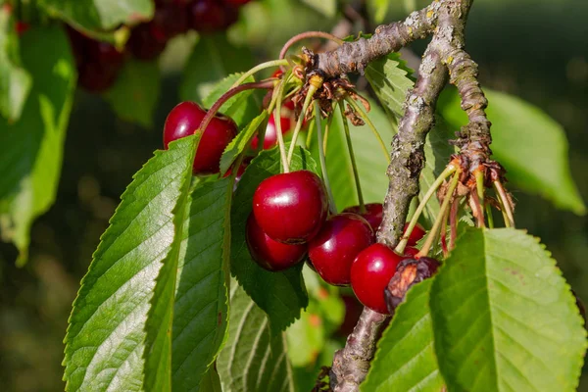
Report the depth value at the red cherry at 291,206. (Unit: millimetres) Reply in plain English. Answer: About 300 millimeters from the camera.
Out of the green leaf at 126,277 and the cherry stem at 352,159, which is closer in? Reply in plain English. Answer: Should be the green leaf.
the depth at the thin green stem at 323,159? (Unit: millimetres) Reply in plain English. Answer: That's 336 millimeters.
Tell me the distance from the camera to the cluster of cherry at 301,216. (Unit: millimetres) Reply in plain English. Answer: The camera is 305 millimeters from the cluster of cherry at 301,216.
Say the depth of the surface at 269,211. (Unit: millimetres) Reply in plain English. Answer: About 305 millimeters from the camera.
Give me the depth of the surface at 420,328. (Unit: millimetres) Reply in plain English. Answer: It's 269 millimeters away.
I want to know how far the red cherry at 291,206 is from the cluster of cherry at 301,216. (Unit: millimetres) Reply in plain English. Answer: Looks like 6 millimeters.
